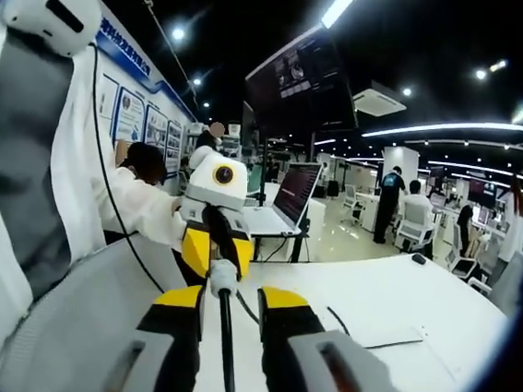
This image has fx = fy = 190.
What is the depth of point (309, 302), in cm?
46.9
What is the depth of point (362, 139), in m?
4.431
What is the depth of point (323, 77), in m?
0.442
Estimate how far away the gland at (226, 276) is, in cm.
13.2
